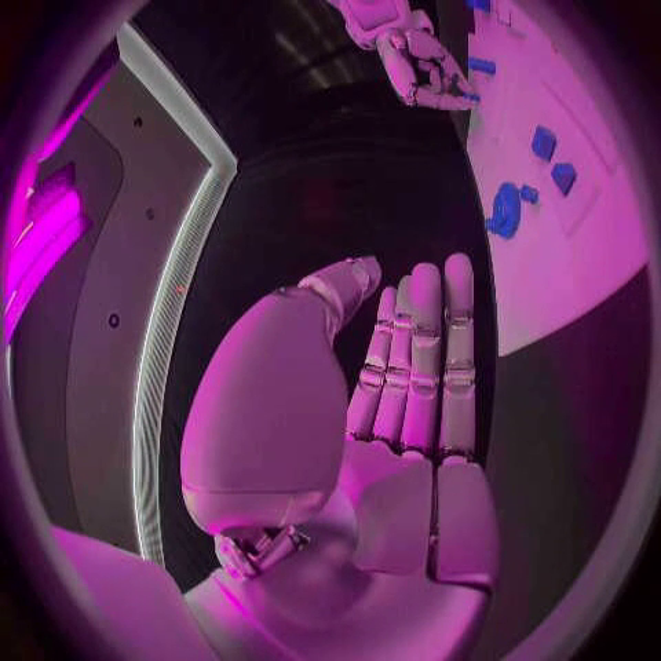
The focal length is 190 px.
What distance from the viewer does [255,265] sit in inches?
41.12

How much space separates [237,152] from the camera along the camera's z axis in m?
1.61

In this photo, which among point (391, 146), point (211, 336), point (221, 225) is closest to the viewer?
point (391, 146)

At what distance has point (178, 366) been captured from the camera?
119.7 centimetres

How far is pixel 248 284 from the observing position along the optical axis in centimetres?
103.2

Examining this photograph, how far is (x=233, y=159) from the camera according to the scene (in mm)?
1703

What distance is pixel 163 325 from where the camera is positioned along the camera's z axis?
1148 mm

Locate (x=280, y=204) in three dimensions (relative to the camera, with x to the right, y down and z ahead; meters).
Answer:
(-0.335, -0.659, 1.088)

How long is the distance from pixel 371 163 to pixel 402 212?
366 millimetres

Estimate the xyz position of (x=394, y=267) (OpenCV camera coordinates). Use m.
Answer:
(0.251, -0.198, 0.699)

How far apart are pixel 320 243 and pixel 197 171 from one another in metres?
1.86

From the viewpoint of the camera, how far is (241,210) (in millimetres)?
1308

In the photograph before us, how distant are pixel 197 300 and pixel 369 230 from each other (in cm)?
136.5

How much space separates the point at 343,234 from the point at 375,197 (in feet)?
0.73

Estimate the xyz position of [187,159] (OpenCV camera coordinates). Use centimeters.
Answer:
(-146.7, -140.3, 125.4)

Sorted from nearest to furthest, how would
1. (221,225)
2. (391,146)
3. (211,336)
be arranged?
(391,146), (211,336), (221,225)

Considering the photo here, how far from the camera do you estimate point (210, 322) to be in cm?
112.8

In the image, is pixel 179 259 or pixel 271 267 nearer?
pixel 271 267

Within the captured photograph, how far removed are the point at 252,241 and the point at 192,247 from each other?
0.93 metres

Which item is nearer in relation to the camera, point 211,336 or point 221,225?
point 211,336

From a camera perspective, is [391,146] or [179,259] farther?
[179,259]

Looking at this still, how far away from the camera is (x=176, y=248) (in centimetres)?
132.8

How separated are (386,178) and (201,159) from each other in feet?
6.50
